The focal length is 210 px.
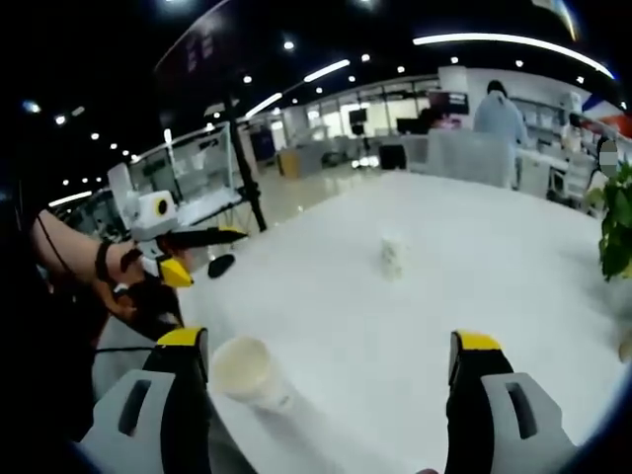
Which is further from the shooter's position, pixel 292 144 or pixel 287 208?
pixel 292 144

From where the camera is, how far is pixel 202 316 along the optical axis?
38.4 centimetres

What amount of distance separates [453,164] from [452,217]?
0.525 meters

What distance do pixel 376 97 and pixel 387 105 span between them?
36.0 cm

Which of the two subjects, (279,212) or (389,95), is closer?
(279,212)

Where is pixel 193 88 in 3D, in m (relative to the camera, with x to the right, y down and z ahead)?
(-2.697, -3.061, 2.715)

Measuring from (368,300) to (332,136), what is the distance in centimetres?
551.6

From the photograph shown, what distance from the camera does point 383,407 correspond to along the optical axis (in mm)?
189

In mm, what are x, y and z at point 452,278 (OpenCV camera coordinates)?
(244, 75, 352)

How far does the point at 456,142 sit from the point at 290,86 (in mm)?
4930

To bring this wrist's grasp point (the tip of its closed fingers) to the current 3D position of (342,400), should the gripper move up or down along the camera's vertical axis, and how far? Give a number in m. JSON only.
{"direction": "down", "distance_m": 0.148}

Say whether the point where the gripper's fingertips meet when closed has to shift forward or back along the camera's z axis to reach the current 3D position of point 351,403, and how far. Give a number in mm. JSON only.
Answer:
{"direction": "forward", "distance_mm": 76}

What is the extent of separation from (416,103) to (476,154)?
4.918 m

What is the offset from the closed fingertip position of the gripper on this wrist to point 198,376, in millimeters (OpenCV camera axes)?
(-65, 2, -66)

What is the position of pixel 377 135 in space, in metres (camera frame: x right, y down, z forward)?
(1.296, -2.683, 4.802)

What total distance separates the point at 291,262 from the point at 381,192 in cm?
53.7

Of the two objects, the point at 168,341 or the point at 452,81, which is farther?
the point at 452,81

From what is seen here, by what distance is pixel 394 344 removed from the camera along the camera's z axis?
0.887 feet

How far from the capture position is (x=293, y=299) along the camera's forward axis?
398 mm

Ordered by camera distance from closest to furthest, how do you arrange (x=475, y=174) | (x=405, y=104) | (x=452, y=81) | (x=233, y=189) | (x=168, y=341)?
(x=168, y=341), (x=233, y=189), (x=475, y=174), (x=452, y=81), (x=405, y=104)

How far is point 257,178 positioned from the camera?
534.9cm

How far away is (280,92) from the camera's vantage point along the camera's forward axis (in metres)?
4.294

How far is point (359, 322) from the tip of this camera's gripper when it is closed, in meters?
0.213

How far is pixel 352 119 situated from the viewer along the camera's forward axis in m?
4.193

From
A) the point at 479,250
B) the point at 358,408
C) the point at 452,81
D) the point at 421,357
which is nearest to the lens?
the point at 358,408

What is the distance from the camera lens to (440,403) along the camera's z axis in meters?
0.169

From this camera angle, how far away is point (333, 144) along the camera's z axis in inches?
198.18
